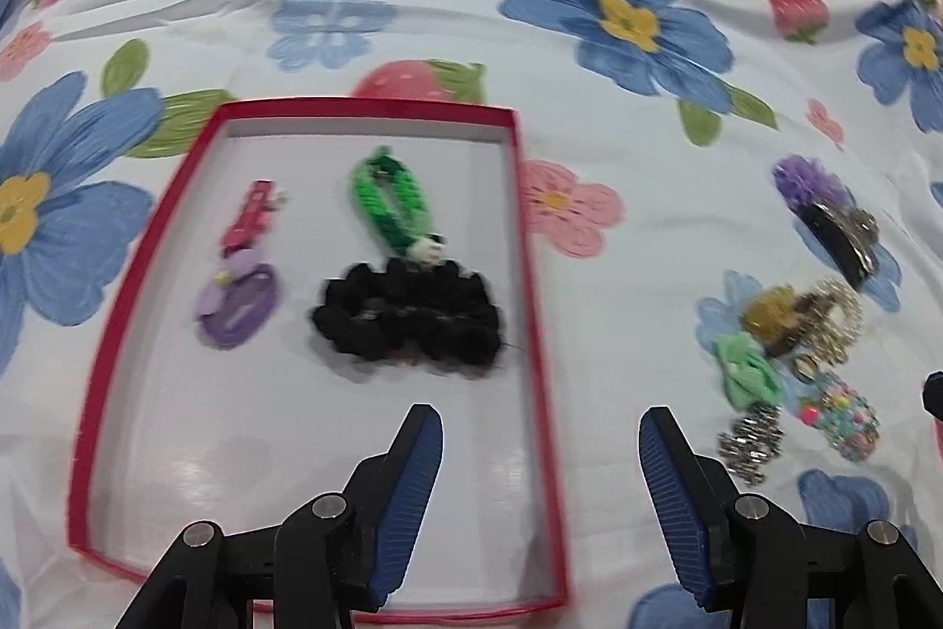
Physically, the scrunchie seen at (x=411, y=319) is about 8.8 cm in length.
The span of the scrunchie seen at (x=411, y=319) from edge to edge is 4.9 cm.
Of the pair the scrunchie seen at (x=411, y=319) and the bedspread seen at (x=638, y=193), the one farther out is the bedspread.
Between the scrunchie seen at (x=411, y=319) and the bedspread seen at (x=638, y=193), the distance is 19.1 cm.
